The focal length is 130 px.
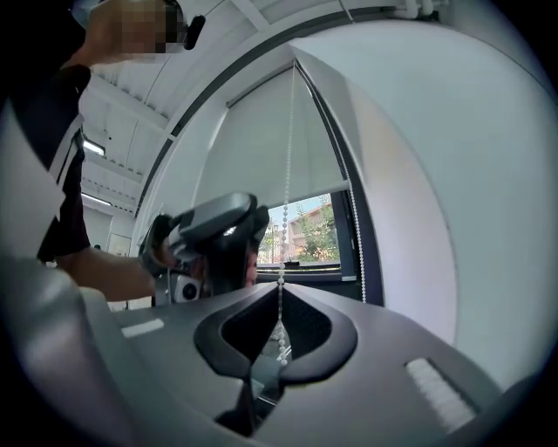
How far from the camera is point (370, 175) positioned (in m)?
0.261

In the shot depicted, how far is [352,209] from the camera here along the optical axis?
0.288 m

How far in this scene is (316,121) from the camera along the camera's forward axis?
38.8 centimetres

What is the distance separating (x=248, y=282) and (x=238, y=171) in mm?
498

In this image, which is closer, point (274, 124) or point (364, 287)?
point (364, 287)

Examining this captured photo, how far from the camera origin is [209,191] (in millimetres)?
607

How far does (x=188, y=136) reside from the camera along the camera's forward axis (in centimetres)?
62.6

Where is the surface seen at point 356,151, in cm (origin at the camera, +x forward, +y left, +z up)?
(29.0, -19.0, 18.2)

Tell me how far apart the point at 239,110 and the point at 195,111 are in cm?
83.4

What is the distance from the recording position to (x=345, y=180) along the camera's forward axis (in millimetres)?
295

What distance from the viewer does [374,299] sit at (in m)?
0.207

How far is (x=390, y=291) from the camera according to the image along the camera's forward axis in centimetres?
19.2

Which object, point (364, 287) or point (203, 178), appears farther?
point (203, 178)

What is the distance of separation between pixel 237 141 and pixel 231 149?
5.3 centimetres

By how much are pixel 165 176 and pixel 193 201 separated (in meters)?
0.197

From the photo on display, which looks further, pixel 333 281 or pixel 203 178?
pixel 203 178

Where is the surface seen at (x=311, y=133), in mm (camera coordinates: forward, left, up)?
(383, -97, 294)
